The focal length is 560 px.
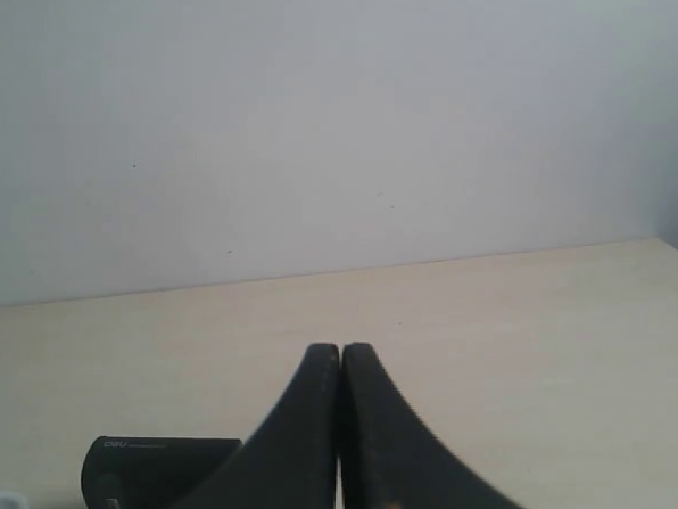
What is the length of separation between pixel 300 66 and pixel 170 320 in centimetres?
30.8

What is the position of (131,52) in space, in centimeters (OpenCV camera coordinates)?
(-20.4, -19.8, 54.6)

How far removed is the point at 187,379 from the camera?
20.59 inches

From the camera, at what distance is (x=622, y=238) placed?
69.6 centimetres

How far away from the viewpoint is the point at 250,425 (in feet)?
1.510

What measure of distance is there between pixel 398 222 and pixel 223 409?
298 mm

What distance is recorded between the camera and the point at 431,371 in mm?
501

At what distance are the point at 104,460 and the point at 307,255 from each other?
0.359 m

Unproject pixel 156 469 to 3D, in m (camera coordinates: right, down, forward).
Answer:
(-0.110, 0.130, 0.349)

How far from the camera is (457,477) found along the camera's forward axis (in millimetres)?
72

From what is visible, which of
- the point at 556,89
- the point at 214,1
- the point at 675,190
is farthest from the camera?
the point at 675,190

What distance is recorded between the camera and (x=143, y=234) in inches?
25.17

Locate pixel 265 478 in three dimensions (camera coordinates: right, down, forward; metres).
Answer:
(-0.009, 0.028, 0.071)

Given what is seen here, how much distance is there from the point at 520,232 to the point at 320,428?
2.095 feet

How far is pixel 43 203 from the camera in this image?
61.3 cm

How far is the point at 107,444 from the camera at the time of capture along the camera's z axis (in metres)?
0.358

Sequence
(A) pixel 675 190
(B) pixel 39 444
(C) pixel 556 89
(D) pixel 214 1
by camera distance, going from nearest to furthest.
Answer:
(B) pixel 39 444 < (D) pixel 214 1 < (C) pixel 556 89 < (A) pixel 675 190

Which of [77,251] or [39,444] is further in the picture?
[77,251]

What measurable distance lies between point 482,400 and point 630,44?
0.404m

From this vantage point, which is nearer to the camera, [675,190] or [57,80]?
[57,80]

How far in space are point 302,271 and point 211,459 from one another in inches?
13.85

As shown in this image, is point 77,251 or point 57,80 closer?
point 57,80

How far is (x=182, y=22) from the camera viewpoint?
53.7 centimetres
